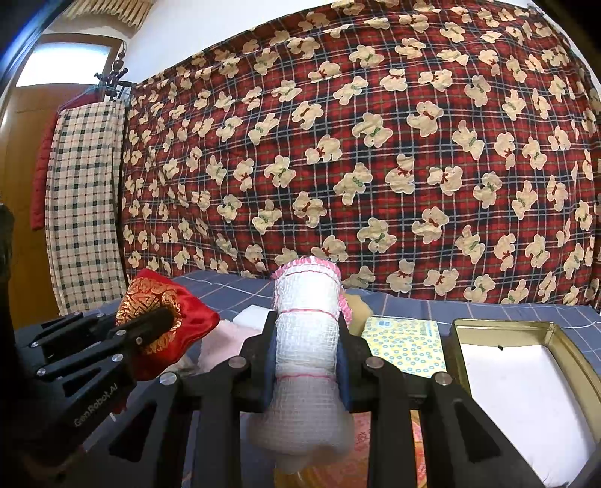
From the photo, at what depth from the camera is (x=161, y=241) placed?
28.77 inches

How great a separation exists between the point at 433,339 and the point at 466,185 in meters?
0.316

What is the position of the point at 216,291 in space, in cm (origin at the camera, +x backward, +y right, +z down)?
(-49.5, -19.7, 7.5)

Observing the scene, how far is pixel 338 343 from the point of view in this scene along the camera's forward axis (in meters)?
0.096

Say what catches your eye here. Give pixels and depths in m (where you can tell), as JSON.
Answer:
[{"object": "open tin", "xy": [503, 327]}, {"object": "red pouch", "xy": [193, 318], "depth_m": 0.150}, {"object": "dark coat stand", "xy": [113, 81]}, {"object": "white mesh roll", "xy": [305, 338]}, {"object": "lit transom window", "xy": [64, 64]}, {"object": "dotted packet", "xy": [408, 345], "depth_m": 0.202}]

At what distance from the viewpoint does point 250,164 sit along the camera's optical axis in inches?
19.44

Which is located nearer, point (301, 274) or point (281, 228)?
point (301, 274)

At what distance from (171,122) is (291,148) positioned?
1.539 feet

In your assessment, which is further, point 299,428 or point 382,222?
point 382,222

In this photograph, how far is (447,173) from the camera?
1.153ft

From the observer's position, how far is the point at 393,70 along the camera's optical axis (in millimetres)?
334

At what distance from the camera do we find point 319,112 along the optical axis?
0.405 metres

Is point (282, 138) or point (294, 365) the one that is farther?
point (282, 138)

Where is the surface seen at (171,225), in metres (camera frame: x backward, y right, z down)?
(-0.708, -0.463, -0.115)

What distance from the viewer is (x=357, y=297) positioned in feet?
1.088

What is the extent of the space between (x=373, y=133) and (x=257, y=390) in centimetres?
44.4

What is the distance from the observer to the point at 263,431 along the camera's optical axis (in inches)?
2.65

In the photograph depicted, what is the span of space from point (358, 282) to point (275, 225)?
22.1 centimetres
